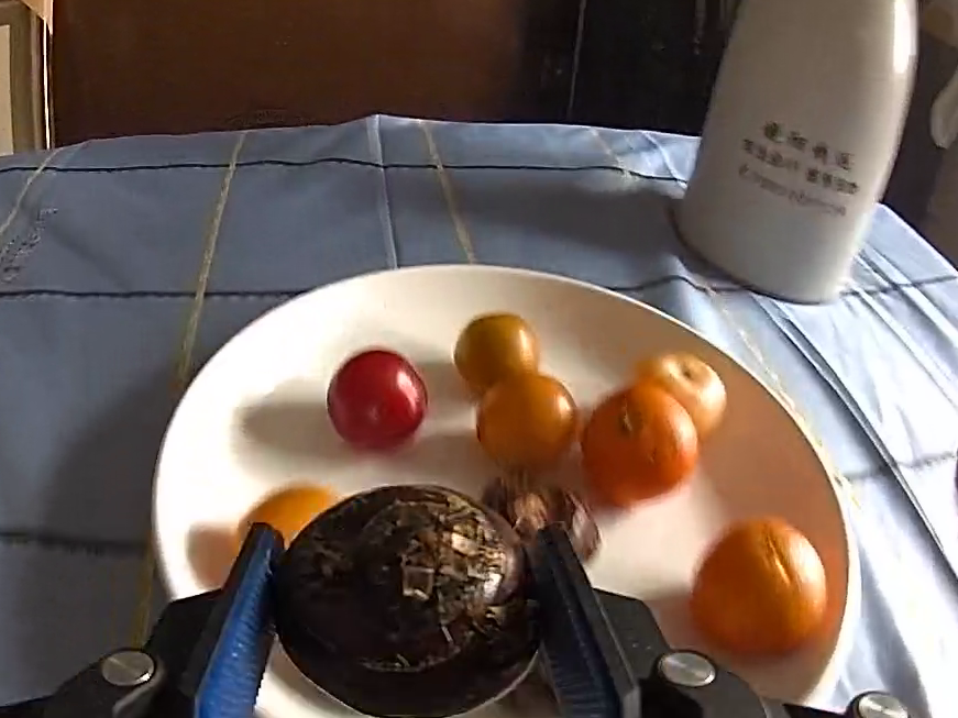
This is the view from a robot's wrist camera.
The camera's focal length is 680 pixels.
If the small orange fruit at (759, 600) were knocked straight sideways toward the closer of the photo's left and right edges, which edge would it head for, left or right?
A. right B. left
A.
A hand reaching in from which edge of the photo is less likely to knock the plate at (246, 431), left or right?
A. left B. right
B.
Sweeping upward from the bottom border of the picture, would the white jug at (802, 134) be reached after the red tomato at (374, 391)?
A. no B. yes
B.
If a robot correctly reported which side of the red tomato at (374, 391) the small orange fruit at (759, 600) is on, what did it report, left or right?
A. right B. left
A.
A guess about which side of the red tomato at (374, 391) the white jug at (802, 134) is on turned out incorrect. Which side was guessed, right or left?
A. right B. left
B.
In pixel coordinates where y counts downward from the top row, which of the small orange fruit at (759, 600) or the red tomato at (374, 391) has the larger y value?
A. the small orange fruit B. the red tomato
A.
